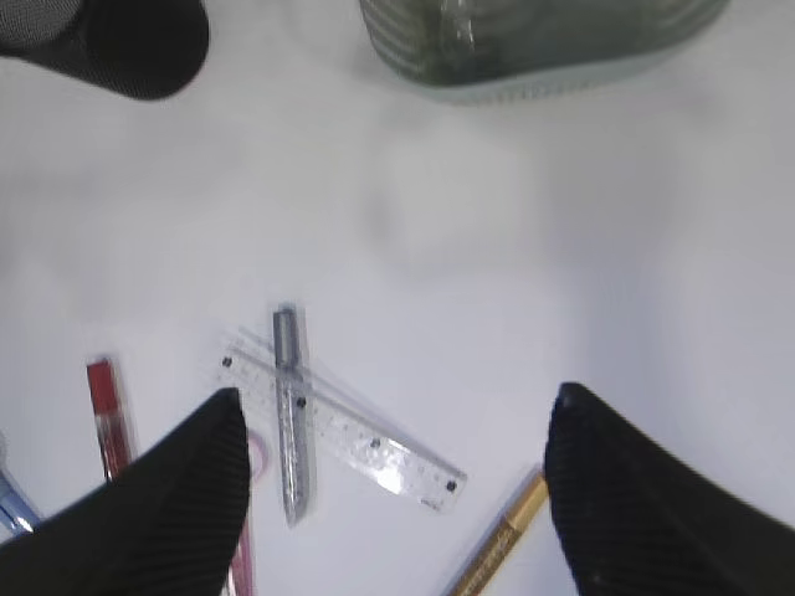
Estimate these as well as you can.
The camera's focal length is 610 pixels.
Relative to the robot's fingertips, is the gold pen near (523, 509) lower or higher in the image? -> lower
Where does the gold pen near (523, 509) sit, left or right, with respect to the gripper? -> right
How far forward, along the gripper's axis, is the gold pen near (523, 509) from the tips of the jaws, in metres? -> 0.151 m
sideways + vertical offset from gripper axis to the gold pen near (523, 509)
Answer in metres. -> 0.073 m right, then 0.183 m down
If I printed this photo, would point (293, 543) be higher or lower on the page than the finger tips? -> lower
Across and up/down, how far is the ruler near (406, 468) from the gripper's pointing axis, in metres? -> 0.010 m right, then 0.179 m down
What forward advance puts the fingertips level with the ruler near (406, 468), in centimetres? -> 17.9 cm
